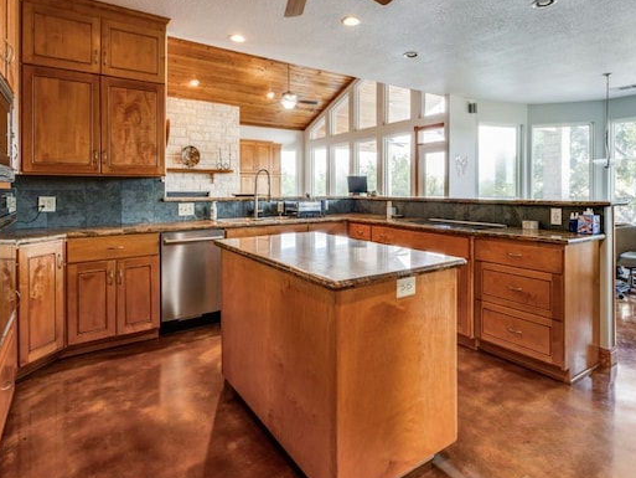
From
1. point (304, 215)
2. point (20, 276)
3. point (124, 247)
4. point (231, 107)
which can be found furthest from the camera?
point (231, 107)

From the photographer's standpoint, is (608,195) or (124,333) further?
(608,195)

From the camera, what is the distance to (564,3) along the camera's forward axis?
2.98 m

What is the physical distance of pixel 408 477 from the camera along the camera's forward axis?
1.67 meters

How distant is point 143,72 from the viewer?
3221 millimetres

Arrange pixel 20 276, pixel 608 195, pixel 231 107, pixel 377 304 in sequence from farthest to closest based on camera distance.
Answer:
pixel 231 107, pixel 608 195, pixel 20 276, pixel 377 304

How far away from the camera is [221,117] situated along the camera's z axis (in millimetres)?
8017

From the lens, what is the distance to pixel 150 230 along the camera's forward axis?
3112 millimetres

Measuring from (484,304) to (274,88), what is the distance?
21.9 ft

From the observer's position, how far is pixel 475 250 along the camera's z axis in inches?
115

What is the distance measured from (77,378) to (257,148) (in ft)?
24.0

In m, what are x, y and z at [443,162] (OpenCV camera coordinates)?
(2.13, -1.31, 6.73)

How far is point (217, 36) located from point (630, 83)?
18.2ft

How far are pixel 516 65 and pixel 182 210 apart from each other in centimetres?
402

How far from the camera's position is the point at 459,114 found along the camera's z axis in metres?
6.39

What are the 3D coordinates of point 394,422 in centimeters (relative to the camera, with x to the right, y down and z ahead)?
(30, 71, 156)

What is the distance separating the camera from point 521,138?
7.08m

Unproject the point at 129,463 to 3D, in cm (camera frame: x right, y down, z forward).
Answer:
(-82, 98, 179)

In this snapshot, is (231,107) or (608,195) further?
(231,107)

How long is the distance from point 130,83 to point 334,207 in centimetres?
272

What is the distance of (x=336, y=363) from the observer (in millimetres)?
1396

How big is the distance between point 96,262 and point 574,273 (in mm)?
3206

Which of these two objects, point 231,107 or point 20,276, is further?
point 231,107
